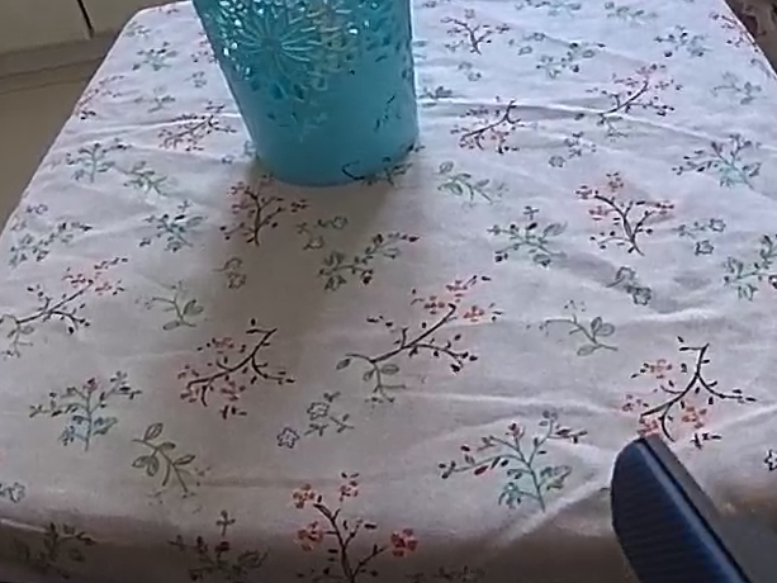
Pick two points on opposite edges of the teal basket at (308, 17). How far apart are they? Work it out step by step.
True size: about 10.6 cm
Edge pixels: (212, 46), (410, 14)
Size in pixels = sqrt((410 - 212)^2 + (46 - 14)^2) = 201 px
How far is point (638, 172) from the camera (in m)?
0.395
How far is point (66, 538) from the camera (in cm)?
31.1
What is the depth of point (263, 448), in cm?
32.3
